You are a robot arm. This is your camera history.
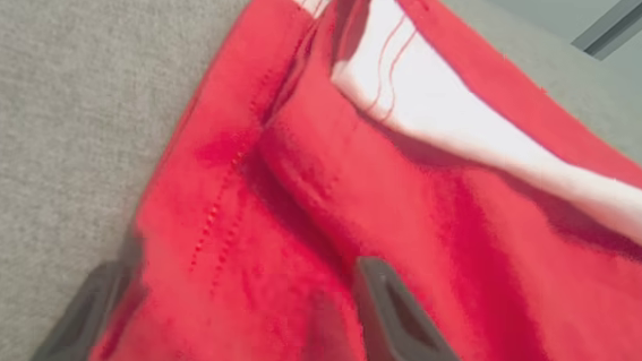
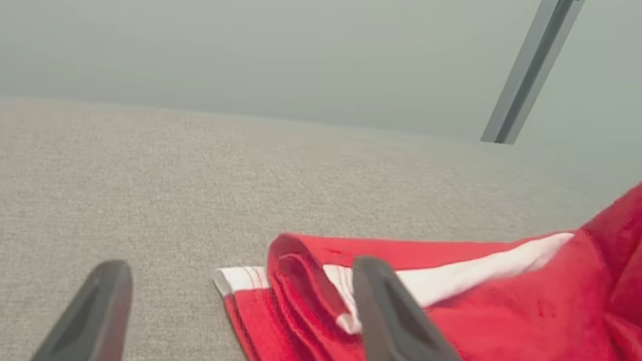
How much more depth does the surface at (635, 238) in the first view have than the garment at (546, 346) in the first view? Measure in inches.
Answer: 1.6
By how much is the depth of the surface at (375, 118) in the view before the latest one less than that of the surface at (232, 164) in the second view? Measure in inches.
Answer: 9.2
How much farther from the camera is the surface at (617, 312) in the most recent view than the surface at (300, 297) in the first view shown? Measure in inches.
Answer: 6.8
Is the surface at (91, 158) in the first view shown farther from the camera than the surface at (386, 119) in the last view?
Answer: nope
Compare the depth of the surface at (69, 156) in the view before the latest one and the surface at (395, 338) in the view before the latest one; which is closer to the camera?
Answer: surface at (395, 338) in the view before the latest one
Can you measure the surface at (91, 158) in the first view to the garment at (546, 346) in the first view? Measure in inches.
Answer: 4.0
